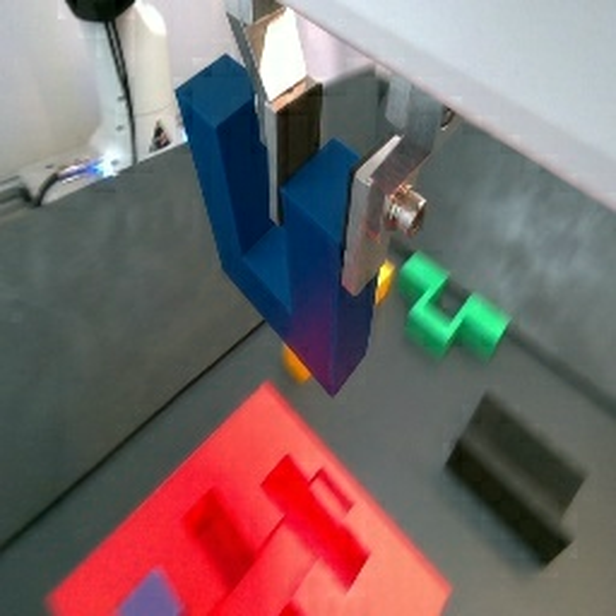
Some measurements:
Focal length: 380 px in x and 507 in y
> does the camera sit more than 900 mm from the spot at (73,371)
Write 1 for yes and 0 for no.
0
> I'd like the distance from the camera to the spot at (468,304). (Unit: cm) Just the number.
56.1
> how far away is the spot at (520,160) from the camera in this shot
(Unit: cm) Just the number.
59.4
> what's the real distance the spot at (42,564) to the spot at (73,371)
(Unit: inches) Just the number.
5.4
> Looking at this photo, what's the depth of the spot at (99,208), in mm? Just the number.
417
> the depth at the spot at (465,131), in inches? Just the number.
25.1
